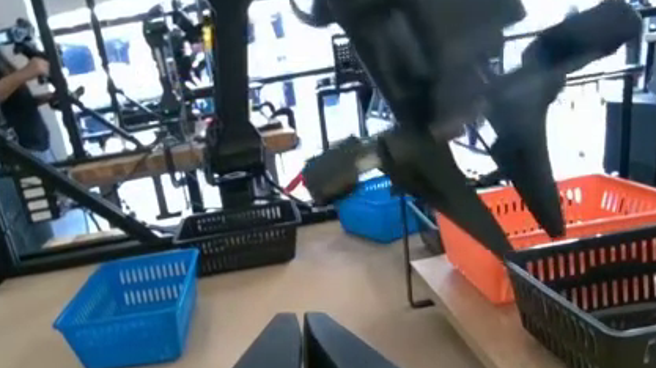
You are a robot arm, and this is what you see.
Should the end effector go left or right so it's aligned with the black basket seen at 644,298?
Right.
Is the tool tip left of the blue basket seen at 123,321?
No.
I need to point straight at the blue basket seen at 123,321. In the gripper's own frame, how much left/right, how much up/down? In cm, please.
13.4 centimeters to the left / 15.4 centimeters down.
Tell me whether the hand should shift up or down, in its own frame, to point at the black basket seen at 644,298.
Down.
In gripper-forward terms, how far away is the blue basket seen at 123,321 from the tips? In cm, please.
30.4 centimeters.
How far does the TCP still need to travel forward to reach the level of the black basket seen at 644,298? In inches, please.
9.3 inches.
